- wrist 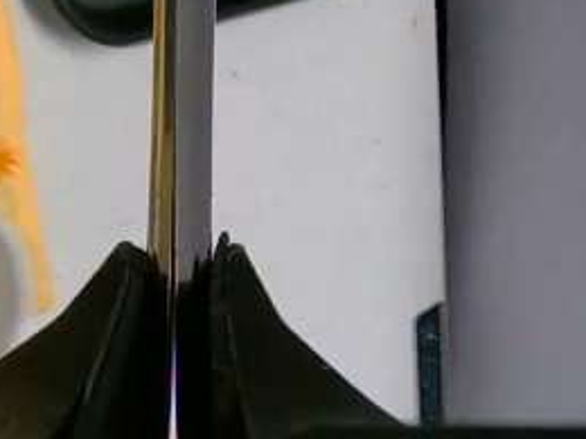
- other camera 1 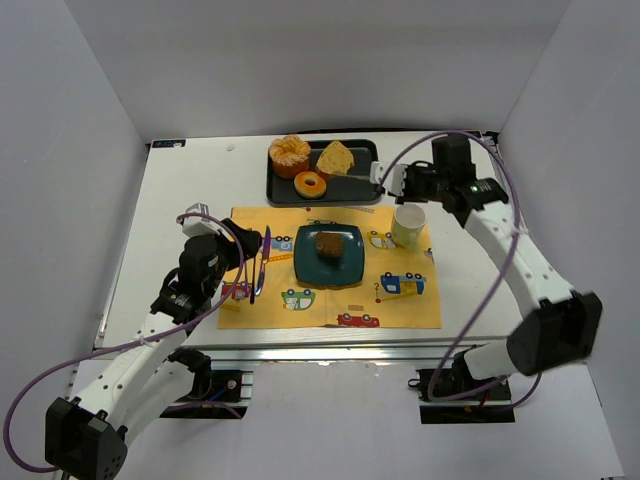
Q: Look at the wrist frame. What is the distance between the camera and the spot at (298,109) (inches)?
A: Depth: 20.0 inches.
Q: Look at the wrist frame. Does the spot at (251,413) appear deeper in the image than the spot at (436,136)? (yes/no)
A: No
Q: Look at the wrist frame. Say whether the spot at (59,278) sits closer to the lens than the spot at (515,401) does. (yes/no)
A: Yes
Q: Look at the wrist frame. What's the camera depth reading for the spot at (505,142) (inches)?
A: Depth: 23.6 inches.
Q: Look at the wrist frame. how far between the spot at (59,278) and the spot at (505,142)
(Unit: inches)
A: Best guess: 12.8 inches.
